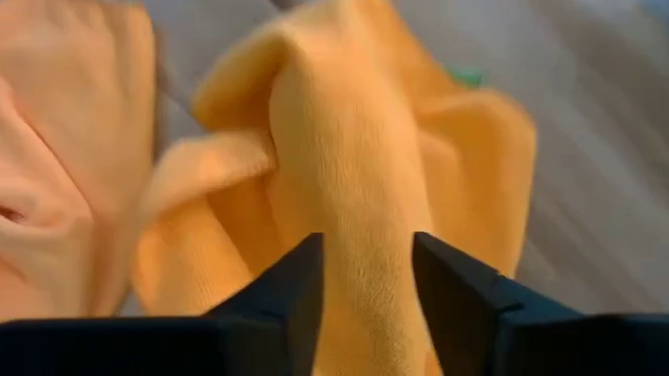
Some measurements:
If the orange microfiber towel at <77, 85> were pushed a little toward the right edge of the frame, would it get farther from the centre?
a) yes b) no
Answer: b
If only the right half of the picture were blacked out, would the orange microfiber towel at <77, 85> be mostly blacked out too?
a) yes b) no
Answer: b
